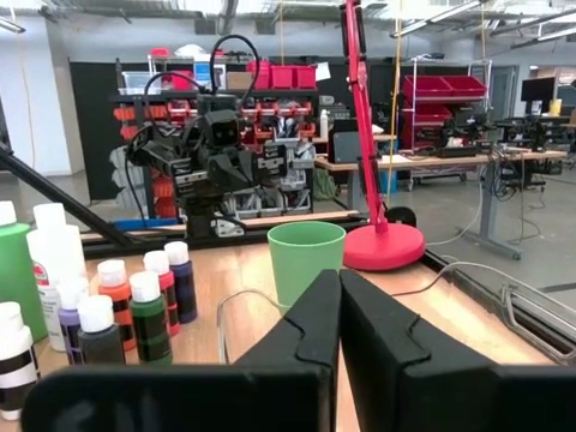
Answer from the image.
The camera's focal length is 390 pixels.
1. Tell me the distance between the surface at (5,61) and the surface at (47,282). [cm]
550.7 cm
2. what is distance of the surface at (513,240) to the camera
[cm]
319.5 cm
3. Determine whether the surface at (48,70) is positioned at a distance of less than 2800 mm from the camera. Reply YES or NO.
NO
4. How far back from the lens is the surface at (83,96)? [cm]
390.8 cm
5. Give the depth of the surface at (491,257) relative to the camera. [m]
2.877 m
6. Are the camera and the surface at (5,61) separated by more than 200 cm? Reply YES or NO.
YES
